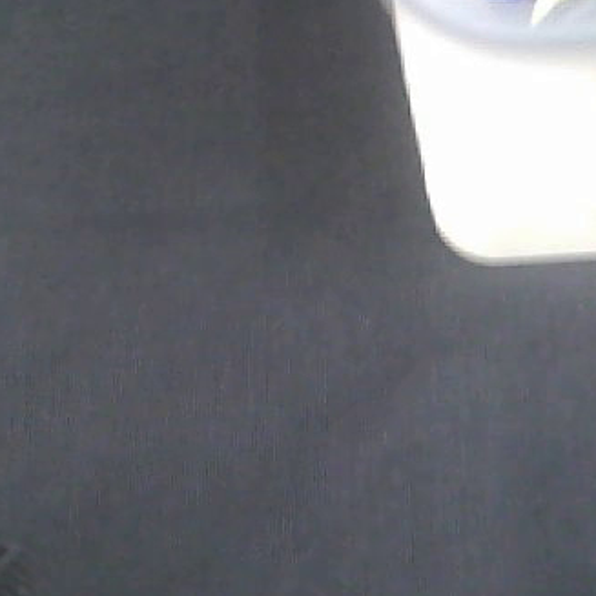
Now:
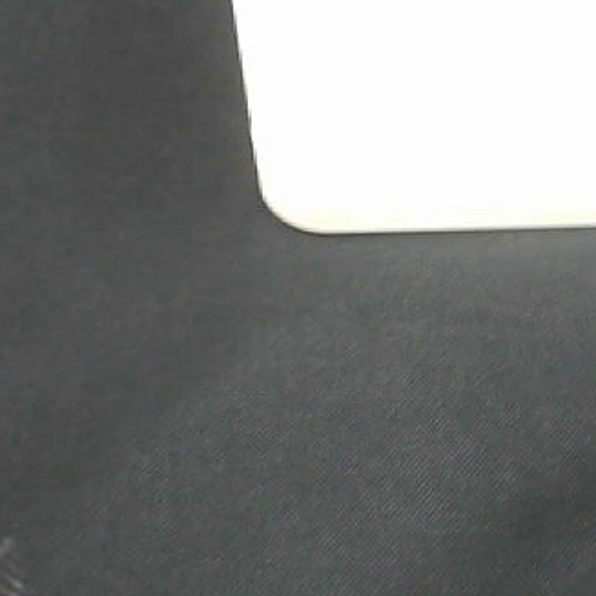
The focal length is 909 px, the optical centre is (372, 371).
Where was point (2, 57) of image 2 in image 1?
[184, 65]
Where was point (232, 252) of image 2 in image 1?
[408, 279]
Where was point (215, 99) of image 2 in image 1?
[384, 103]
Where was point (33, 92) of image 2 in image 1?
[216, 105]
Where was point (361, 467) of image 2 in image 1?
[530, 500]
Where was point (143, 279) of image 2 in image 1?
[330, 311]
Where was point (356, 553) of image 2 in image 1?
[526, 581]
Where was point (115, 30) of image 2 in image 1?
[284, 24]
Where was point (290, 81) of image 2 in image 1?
[469, 176]
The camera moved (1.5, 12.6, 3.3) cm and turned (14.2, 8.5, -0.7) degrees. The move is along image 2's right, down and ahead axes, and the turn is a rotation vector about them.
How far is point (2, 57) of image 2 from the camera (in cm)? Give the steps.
Match in image 1: (184, 65)
Lens distortion: small
With the camera's turn undone = (184, 65) rotated by (-14.2, -8.5, 0.7) degrees = (53, 291)
Shift in y = 291 - 57 = 234 px
Pixels from centre = 291 - 371 = -80 px
Depth = (focal length × move down - pixels from centre × move ahead) / shift = (909 × 12.6 - (-80) × 3.3) / 234 = (11453.4 - (-264)) / 234 = 11717.4 / 234 = 50.1 cm
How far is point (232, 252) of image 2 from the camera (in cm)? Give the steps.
Match in image 1: (408, 279)
Lens distortion: small
With the camera's turn undone = (408, 279) rotated by (-14.2, -8.5, 0.7) degrees = (272, 506)
Shift in y = 506 - 252 = 254 px
Pixels from centre = 506 - 371 = 135 px
Depth = (focal length × move down - pixels from centre × move ahead) / shift = (909 × 12.6 - 135 × 3.3) / 254 = (11453.4 - 445.5) / 254 = 11007.9 / 254 = 43.3 cm
